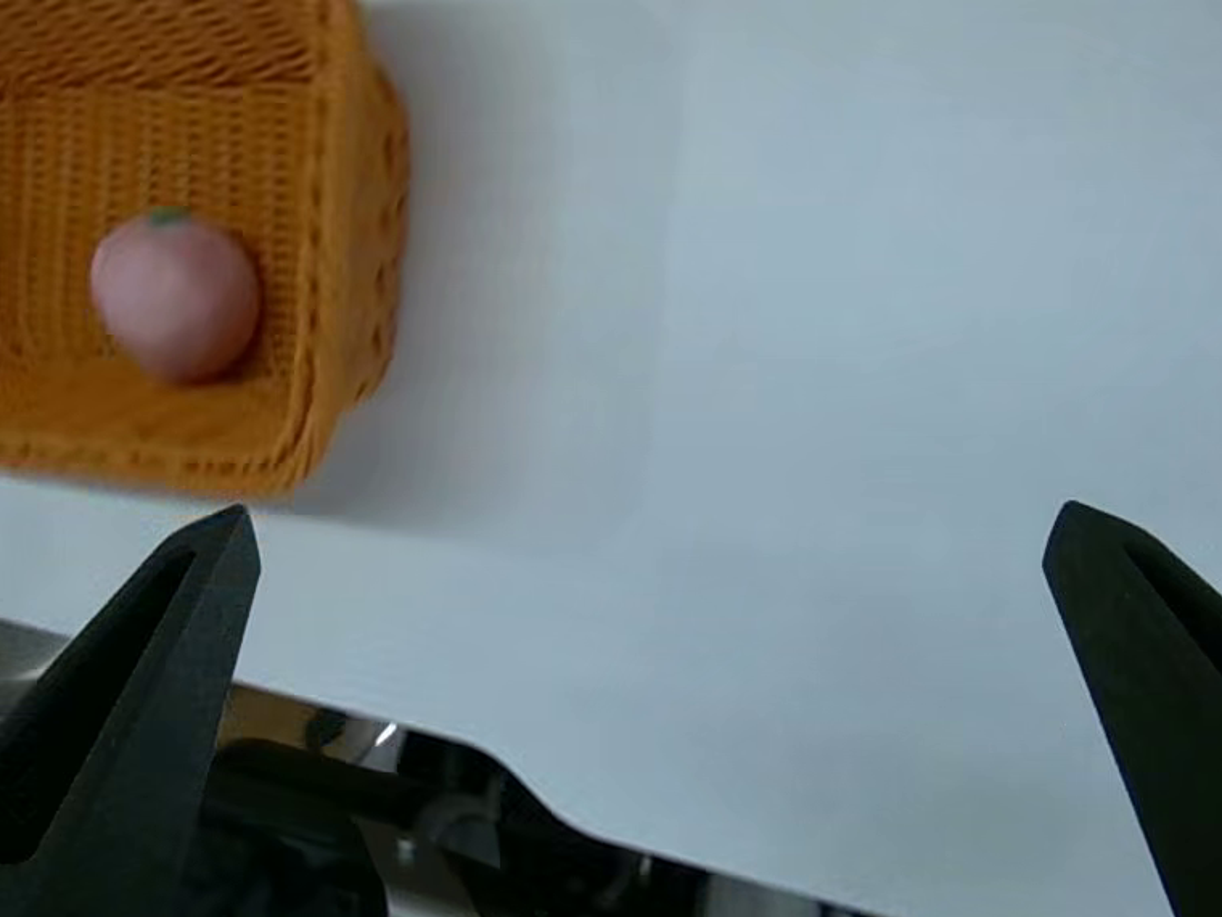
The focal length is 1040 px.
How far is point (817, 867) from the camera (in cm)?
39.2
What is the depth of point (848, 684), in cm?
38.3
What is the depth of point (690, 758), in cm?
40.9
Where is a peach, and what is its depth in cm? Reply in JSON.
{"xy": [177, 298], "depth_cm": 42.1}
